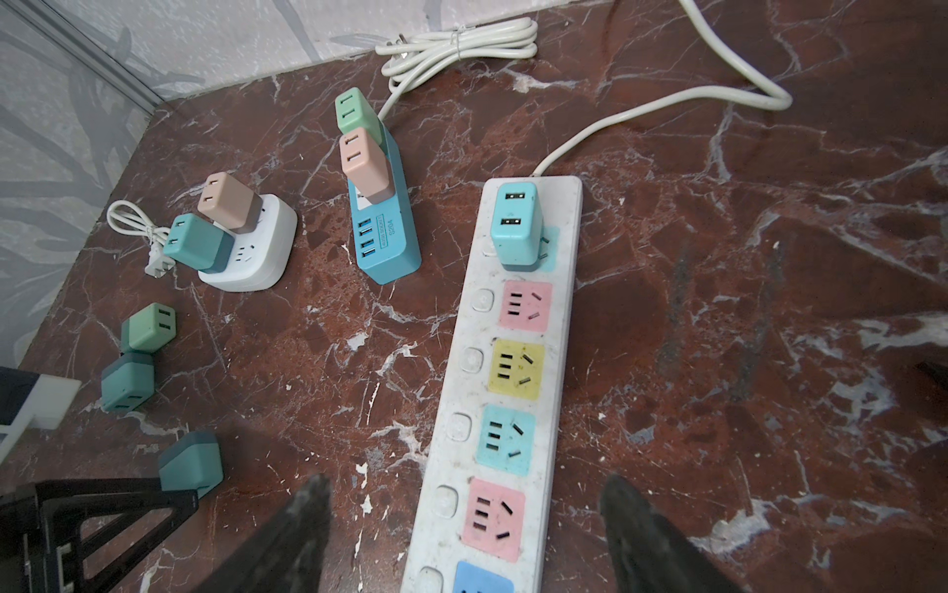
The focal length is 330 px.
[request] In a per-half count of items, which half's total, left or right, does the teal plug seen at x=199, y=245 not add to?
[reply] Right.
[request] Looking at this photo directly, which side of the picture is the teal plug on, right or left?
[reply] Left.
[request] Using the usual image convention with the origin at the top-left corner, which has a smaller row index: the teal plug or the white power strip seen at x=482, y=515?
[reply] The teal plug.
[request] Moving your eyes downward from the top of the picture, which do you hit first: the white power strip or the teal plug?
[reply] The teal plug.
[request] If a depth image from this camera shows near things brighter, would the teal plug appear brighter than the white power strip?
[reply] No.
